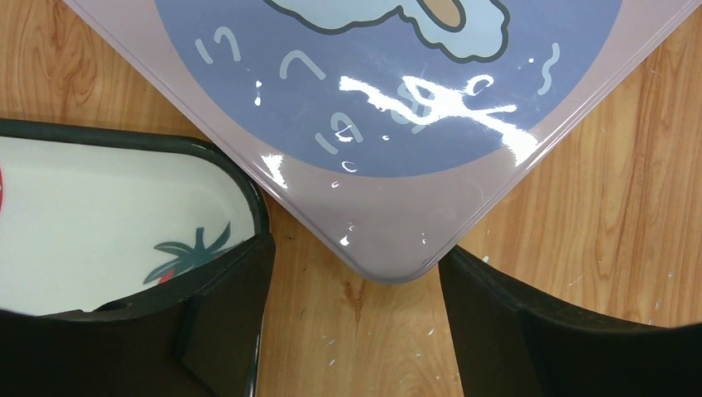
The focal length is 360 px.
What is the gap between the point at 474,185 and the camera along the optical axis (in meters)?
0.12

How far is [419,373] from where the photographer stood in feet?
0.62

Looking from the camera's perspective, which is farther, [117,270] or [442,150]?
[117,270]

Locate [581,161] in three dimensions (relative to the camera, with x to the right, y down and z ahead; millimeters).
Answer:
(117, -21, 184)

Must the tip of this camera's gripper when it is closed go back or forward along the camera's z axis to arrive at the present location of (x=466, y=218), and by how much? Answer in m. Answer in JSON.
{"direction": "back", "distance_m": 0.026}

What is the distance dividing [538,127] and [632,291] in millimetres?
128

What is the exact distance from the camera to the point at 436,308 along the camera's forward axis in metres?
0.19

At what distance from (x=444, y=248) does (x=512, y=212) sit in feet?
0.26

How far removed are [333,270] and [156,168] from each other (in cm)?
10.5

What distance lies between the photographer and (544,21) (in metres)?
0.12

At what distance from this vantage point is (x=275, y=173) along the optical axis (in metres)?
0.12

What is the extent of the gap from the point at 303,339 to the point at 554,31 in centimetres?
17.5

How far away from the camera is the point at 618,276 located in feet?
0.61

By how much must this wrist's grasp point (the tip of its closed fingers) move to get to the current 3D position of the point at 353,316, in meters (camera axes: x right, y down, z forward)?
(-0.001, 0.041, 0.038)

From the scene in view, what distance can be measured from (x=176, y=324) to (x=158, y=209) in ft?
0.43

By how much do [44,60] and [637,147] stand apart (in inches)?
12.32

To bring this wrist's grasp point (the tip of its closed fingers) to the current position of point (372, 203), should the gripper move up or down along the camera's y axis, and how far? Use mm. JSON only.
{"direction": "up", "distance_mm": 18}

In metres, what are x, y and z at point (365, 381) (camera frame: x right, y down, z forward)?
(0.004, 0.095, 0.189)

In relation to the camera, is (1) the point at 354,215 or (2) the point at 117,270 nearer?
(1) the point at 354,215

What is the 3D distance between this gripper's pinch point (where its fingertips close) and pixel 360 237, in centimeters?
2.7

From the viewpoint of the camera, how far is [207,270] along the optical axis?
0.334 feet

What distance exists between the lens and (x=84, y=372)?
52 mm

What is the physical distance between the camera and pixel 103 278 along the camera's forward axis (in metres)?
0.18

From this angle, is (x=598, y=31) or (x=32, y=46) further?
(x=32, y=46)

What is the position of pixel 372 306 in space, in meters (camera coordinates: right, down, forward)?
(0.008, 0.055, 0.187)
